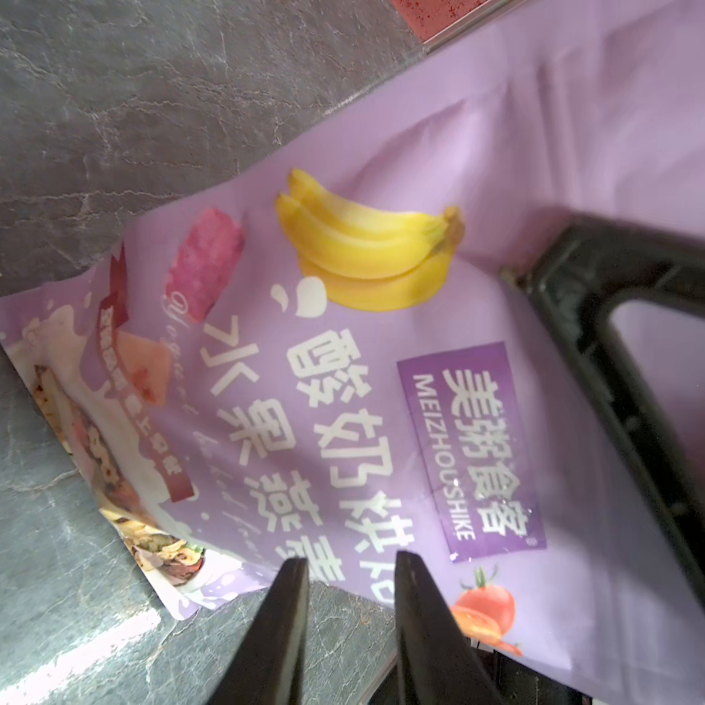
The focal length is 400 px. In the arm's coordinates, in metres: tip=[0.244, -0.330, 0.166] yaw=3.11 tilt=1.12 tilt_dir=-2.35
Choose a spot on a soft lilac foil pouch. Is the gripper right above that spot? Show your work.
Soft lilac foil pouch: pixel (331, 456)
Going straight down, the gripper lands at: (78, 520)
Error right in the picture ≈ 0.003 m
Error up in the picture ≈ 0.026 m
Picture right, in the arm's axes = (cos(yaw), sin(yaw)) = (cos(3.11), sin(3.11)) = (-1.000, 0.032)
Picture up, in the arm's axes = (-sin(yaw), cos(yaw)) = (-0.032, -1.000)
Move = error right × picture right + error up × picture up = 0.003 × (-1.000, 0.032) + 0.026 × (-0.032, -1.000) = (-0.004, -0.026) m
Target = tip + move = (0.244, -0.330) + (-0.004, -0.026) = (0.240, -0.356) m
Distance to move = √((-0.004)² + (-0.026)²) = 0.026 m
Lined up (within 0.02 m)? 0.026 ≥ 0.02, so no
